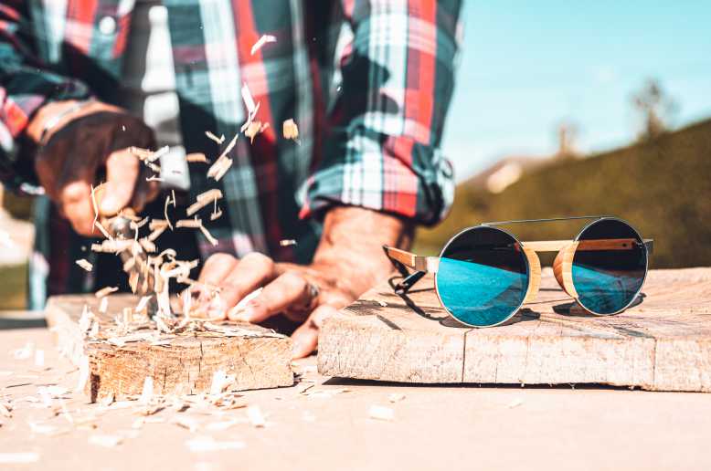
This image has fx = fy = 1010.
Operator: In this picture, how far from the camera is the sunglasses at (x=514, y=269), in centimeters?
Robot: About 53.6 centimeters.
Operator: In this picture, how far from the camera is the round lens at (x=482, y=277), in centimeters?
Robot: About 53.3 centimeters.
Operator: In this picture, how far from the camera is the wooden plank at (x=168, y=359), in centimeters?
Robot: About 46.7 centimeters.
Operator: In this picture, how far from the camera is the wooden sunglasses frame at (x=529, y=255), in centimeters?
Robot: About 54.1 centimeters.
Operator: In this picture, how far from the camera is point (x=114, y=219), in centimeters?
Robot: About 57.7 centimeters.
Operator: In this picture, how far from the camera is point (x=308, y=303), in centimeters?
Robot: About 57.0 centimeters.
